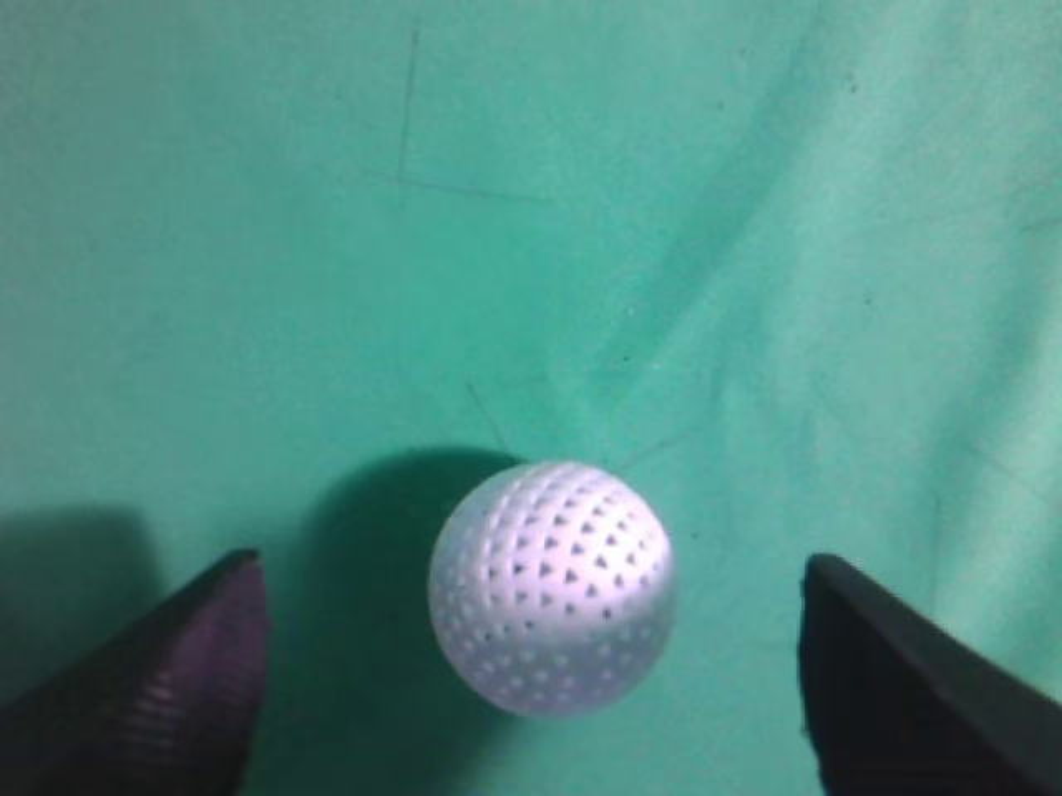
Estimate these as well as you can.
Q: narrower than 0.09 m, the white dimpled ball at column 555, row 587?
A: Yes.
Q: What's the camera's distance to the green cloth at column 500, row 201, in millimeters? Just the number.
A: 153
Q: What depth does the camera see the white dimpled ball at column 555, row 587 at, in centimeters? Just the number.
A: 12
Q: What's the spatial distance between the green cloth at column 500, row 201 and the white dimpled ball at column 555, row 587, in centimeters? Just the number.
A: 7
